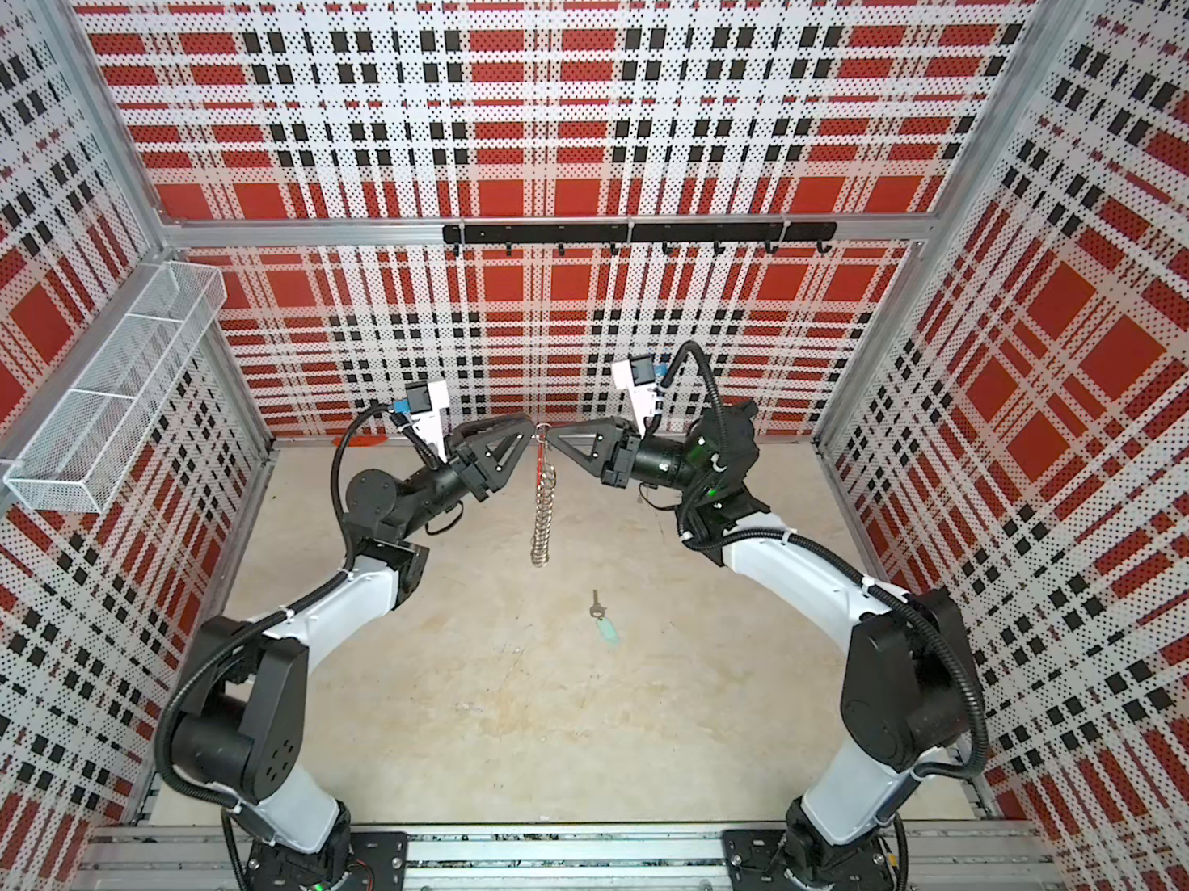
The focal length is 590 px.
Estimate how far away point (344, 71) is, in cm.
77.3
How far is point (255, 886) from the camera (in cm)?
73.0
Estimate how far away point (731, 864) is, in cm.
74.1
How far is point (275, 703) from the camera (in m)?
0.457
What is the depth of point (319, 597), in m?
0.559
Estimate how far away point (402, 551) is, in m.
0.686
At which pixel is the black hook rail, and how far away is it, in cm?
(508, 234), 90.6 cm
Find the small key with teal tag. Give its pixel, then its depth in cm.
(597, 610), 99.6 cm
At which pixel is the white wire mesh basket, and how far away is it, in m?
(74, 461), 0.697 m
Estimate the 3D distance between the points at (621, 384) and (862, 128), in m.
0.553
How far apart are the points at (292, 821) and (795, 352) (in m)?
1.111
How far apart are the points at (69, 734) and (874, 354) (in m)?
1.373
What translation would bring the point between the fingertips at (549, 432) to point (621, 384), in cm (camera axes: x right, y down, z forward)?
8.1, -5.1, -3.8
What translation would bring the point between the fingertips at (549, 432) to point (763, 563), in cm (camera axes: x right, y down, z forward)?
21.3, 14.5, -10.7
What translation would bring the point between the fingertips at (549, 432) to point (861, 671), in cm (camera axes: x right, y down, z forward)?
24.6, 22.1, -22.3
